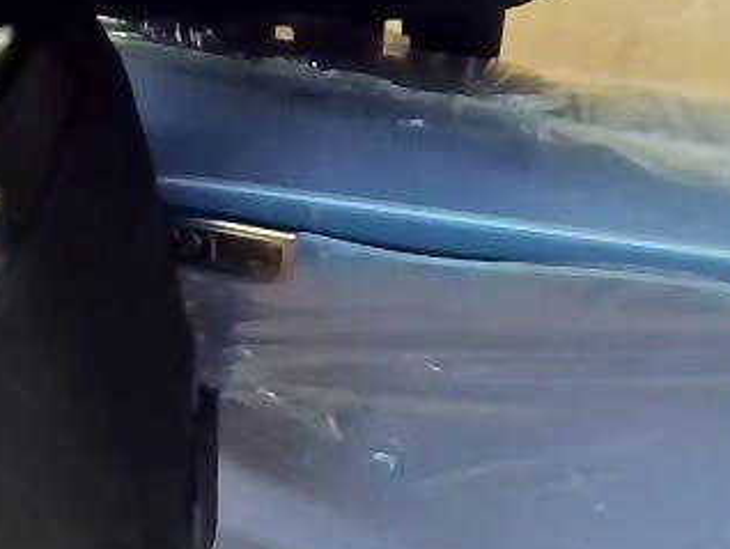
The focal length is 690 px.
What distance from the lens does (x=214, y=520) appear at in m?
0.086

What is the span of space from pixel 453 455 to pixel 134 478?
4.8 cm

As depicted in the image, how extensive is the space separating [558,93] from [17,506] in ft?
0.242

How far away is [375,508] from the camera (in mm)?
113

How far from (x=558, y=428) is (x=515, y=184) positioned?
0.110 feet

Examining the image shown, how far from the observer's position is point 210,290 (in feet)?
0.254

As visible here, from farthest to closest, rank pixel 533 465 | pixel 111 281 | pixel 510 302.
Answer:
pixel 533 465 > pixel 510 302 > pixel 111 281

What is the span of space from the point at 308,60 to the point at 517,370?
0.044 m

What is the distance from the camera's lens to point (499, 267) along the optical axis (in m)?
0.074

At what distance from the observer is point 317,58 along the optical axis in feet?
0.273

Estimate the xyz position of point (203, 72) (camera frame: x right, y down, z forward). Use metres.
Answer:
(-0.019, -0.024, 0.078)

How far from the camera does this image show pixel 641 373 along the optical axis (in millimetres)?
84

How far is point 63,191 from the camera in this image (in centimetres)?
5.0

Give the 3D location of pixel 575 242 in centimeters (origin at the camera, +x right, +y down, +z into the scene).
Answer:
(2.0, -0.3, 7.3)

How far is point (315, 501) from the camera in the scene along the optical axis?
0.114m

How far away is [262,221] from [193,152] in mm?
11

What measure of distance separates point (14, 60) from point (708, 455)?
8.8cm

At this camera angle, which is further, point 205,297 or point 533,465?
point 533,465

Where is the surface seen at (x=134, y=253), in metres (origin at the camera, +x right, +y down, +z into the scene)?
(-0.020, -0.002, 0.059)

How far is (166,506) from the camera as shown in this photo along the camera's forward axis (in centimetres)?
6.9

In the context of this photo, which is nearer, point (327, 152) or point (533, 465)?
point (327, 152)

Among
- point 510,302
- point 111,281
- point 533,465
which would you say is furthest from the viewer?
point 533,465

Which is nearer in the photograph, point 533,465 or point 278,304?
point 278,304
